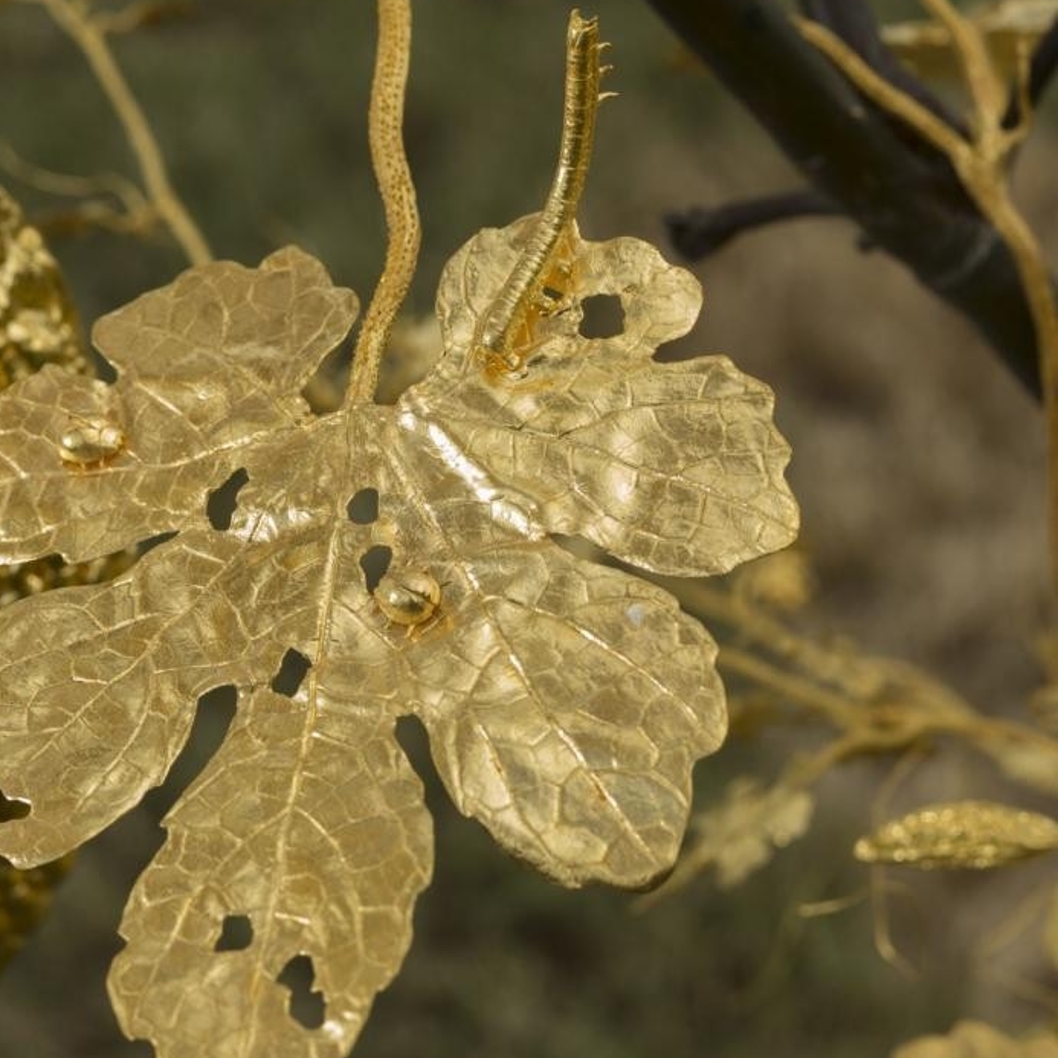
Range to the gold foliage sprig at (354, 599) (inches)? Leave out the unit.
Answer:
15.8
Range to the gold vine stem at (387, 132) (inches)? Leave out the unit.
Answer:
16.1
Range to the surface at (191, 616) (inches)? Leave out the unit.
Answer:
15.9
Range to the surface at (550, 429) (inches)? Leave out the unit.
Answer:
15.9
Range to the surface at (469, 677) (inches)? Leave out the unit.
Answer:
15.5
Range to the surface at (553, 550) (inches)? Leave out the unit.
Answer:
15.6
